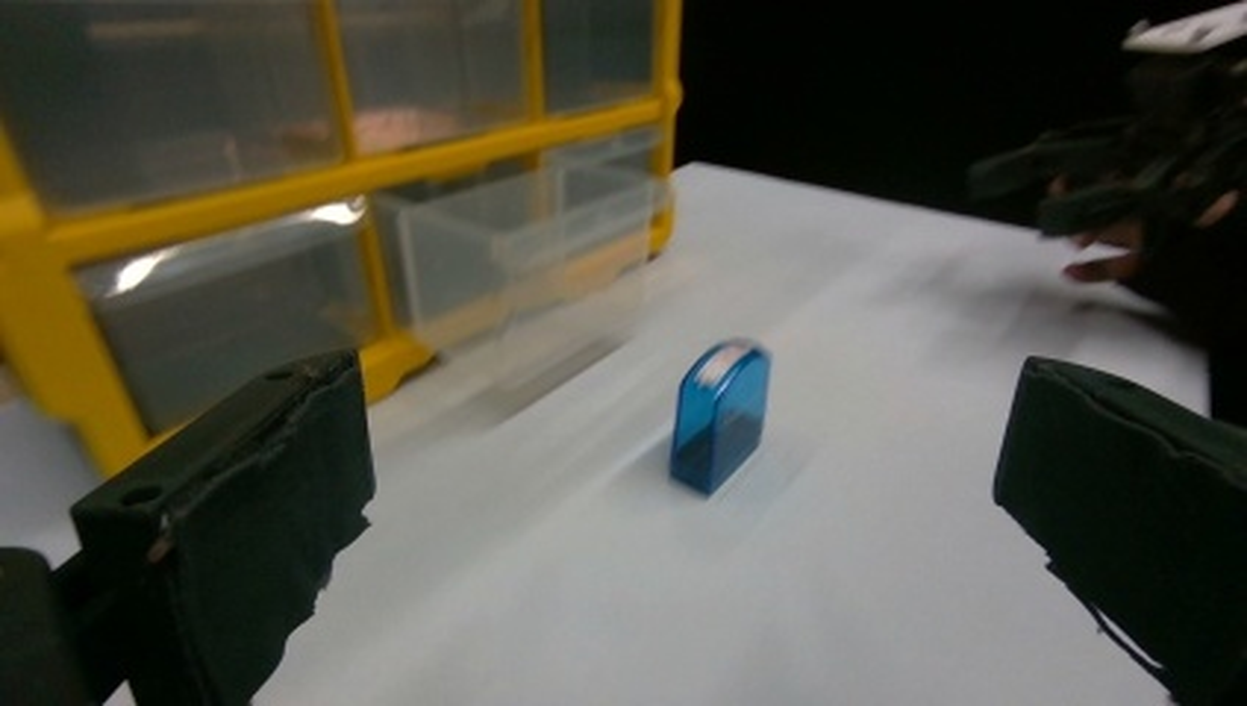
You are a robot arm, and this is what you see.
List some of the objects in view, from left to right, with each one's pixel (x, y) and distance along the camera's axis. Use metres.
- clear plastic drawer: [104, 101], 0.228 m
- clear plastic drawer: [186, 325], 0.266 m
- yellow drawer cabinet: [192, 195], 0.257 m
- clear plastic drawer: [424, 72], 0.319 m
- clear plastic drawer: [545, 263], 0.298 m
- clear plastic drawer: [598, 54], 0.406 m
- blue plastic sharpener: [722, 407], 0.264 m

